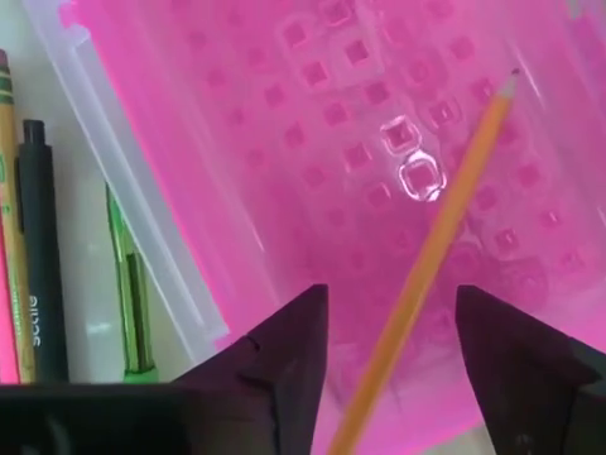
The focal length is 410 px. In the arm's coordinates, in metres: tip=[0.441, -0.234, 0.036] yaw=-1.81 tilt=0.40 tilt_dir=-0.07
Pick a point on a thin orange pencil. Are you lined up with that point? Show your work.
Thin orange pencil: pixel (397, 330)
Spot straight below the gripper: (392, 285)
Offset right in the image ~ 0.001 m
Offset up in the image ~ -0.014 m
Image right, in the arm's axes = (cos(yaw), sin(yaw)) = (cos(-1.81), sin(-1.81)) = (-0.237, -0.972)
Image up, in the arm's axes = (-sin(yaw), cos(yaw)) = (0.972, -0.237)
Move = offset right * image right + offset up * image up = 0.001 * (-0.237, -0.972) + (-0.014) * (0.972, -0.237) = (-0.014, 0.002) m
Target = tip + move = (0.441, -0.234) + (-0.014, 0.002) = (0.427, -0.232) m
Length of the move = sqrt((-0.014)**2 + 0.002**2) = 0.014 m
Lined up (within 0.02 m)? 0.014 < 0.02, so yes
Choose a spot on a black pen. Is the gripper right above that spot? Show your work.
Black pen: pixel (34, 158)
Spot straight below the gripper: (392, 285)
Offset right in the image ~ -0.132 m
Offset up in the image ~ 0.046 m
Image right, in the arm's axes = (cos(yaw), sin(yaw)) = (cos(-1.81), sin(-1.81)) = (-0.237, -0.972)
Image up, in the arm's axes = (-sin(yaw), cos(yaw)) = (0.972, -0.237)
Move = offset right * image right + offset up * image up = -0.132 * (-0.237, -0.972) + 0.046 * (0.972, -0.237) = (0.076, 0.117) m
Target = tip + move = (0.441, -0.234) + (0.076, 0.117) = (0.517, -0.117) m
Length of the move = sqrt(0.076**2 + 0.117**2) = 0.140 m
Lined up (within 0.02 m)? 0.140 >= 0.02, so no
